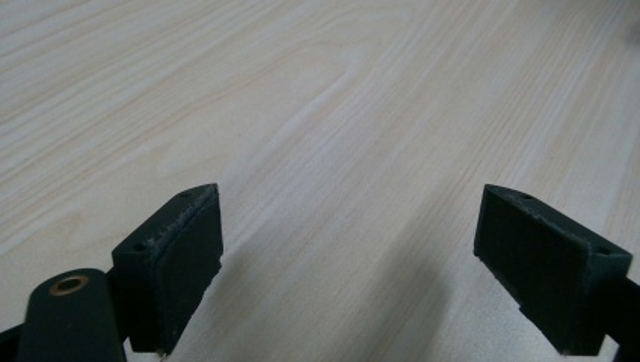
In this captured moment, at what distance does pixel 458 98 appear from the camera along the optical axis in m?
0.153

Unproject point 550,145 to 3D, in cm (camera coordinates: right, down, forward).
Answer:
(10.2, -1.5, 14.2)

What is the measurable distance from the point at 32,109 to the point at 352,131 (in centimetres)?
13.7

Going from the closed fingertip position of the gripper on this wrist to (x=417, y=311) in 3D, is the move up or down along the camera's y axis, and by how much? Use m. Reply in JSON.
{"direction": "down", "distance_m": 0.036}

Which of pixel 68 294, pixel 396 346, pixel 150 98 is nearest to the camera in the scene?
pixel 68 294

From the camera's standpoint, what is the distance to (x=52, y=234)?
111 millimetres

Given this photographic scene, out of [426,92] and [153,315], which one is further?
[426,92]

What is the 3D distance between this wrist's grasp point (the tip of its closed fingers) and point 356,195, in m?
0.013

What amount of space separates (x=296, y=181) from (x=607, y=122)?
14.8cm

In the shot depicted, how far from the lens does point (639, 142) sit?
146 mm

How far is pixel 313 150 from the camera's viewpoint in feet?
0.440

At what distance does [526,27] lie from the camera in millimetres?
184

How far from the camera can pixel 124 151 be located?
5.09 inches

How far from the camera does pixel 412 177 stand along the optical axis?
0.130 meters

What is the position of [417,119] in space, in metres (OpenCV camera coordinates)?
(0.044, -0.027, 0.145)

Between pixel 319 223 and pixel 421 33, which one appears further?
pixel 421 33

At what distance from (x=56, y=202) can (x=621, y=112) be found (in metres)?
0.246

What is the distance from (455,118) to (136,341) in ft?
0.462

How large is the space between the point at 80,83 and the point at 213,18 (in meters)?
0.072

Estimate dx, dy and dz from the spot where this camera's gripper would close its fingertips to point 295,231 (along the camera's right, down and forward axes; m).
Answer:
(-0.019, 0.012, 0.004)

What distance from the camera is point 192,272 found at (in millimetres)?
76

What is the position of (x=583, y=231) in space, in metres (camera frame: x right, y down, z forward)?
(0.055, 0.011, 0.068)

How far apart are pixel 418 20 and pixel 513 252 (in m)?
0.147

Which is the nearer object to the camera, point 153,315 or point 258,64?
point 153,315

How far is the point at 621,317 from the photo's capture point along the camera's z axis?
0.062 metres

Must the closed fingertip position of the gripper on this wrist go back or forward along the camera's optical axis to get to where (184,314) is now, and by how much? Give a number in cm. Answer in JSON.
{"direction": "back", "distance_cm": 4.0}

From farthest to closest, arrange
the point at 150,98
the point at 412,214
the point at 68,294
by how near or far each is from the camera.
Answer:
1. the point at 150,98
2. the point at 412,214
3. the point at 68,294
